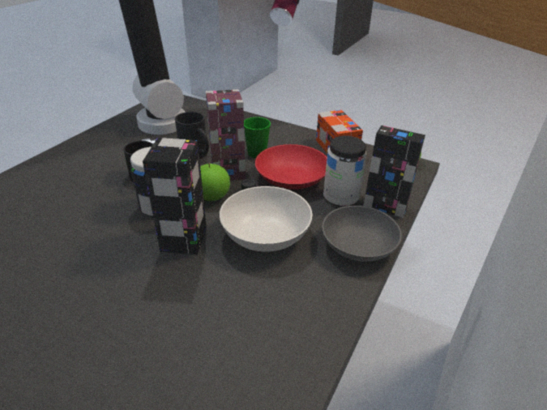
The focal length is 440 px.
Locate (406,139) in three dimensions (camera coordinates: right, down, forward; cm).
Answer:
(25.3, -12.4, 82.7)

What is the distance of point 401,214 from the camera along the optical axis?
3.025 feet

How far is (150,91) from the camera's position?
1.123 metres

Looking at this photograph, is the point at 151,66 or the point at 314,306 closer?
the point at 314,306

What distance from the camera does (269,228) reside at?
885 mm

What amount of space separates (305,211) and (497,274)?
40.1cm

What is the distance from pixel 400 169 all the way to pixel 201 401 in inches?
21.92

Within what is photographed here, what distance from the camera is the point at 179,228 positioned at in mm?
792

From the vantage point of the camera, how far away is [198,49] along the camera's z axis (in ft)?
9.123

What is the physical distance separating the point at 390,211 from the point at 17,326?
2.340ft

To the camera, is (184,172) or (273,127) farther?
(273,127)

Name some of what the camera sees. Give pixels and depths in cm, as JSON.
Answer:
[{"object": "box", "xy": [176, 194], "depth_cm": 74.6}, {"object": "bowl", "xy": [266, 218], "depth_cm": 90.9}, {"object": "jar", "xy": [344, 170], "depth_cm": 89.3}]

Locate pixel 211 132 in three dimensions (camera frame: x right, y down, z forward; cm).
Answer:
(-13.3, -15.6, 94.4)

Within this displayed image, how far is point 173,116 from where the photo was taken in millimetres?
1193

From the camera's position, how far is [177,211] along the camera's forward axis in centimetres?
76.9

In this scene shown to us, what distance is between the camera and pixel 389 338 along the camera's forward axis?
144.3 cm

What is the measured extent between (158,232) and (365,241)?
394mm

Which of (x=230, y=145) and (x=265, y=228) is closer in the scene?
(x=265, y=228)
